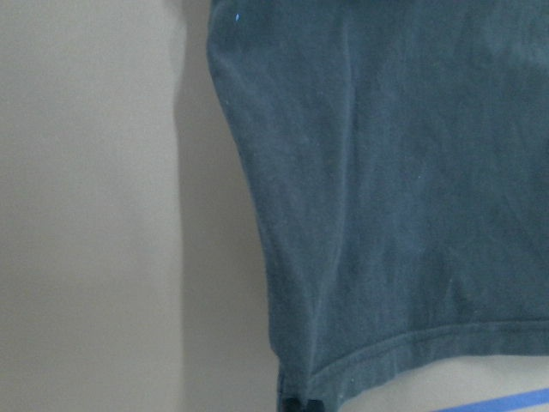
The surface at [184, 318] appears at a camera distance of 8.2 inches.
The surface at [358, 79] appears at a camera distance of 9.3 inches.
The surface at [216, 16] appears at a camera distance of 8.1 inches.
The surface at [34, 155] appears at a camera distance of 7.7 inches.
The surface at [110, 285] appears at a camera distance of 7.9 inches.
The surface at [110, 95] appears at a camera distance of 8.1 inches.
